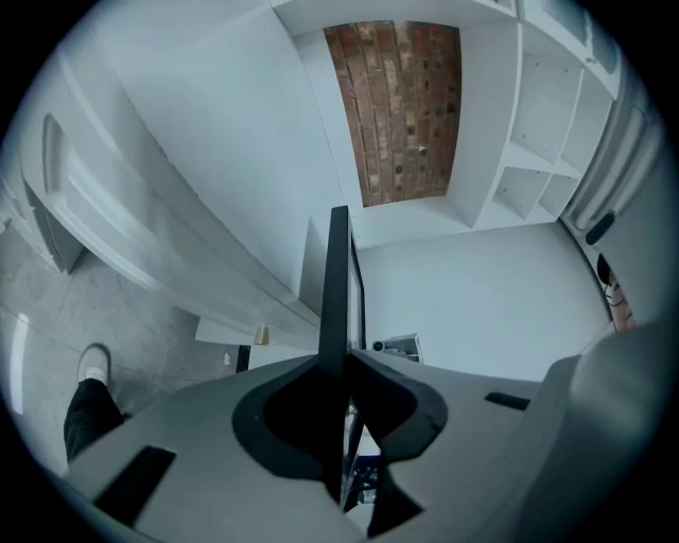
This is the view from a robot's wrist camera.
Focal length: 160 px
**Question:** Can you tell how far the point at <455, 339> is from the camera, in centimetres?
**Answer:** Close to 65.7 centimetres.

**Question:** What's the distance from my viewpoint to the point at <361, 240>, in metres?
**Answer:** I'd estimate 0.654 metres.

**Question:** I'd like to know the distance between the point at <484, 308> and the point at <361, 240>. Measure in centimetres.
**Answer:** I'd say 76.4 centimetres.

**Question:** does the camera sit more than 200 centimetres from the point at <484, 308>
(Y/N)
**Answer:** N

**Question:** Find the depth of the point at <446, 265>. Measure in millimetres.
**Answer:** Its depth is about 849 millimetres.

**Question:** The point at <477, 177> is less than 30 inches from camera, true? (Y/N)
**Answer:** Y

